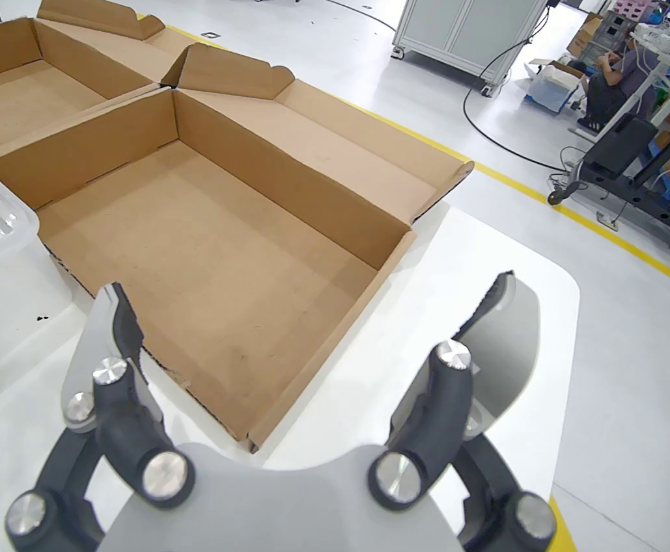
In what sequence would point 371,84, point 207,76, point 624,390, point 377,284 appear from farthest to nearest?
1. point 371,84
2. point 624,390
3. point 207,76
4. point 377,284

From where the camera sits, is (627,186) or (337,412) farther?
(627,186)

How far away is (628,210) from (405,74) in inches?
72.12

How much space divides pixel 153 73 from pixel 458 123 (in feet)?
7.364

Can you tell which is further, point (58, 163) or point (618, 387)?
point (618, 387)

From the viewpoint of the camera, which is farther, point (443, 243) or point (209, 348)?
point (443, 243)

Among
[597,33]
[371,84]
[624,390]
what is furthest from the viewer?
[597,33]

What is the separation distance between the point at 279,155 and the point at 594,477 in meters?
1.294

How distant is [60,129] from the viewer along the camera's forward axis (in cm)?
25.9

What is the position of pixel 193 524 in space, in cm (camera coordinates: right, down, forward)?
(-2.4, 4.3, 5.0)

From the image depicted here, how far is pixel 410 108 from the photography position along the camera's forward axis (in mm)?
2116

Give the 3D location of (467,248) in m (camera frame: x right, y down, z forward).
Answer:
(0.165, -0.036, 0.412)

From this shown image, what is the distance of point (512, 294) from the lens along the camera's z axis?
95 millimetres

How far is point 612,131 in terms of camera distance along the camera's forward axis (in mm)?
1659

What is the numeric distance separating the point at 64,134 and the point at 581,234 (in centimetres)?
212.9

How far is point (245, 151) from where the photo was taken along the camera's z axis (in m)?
0.341

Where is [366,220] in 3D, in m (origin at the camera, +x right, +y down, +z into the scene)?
(0.030, -0.056, 0.316)

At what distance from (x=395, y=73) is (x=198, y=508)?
297.1cm

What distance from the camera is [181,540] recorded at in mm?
48

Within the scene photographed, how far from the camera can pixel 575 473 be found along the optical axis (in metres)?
0.966

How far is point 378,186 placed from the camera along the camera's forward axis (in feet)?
1.134

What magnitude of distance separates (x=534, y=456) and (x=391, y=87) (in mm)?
2530

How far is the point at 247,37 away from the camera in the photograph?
225.5 cm
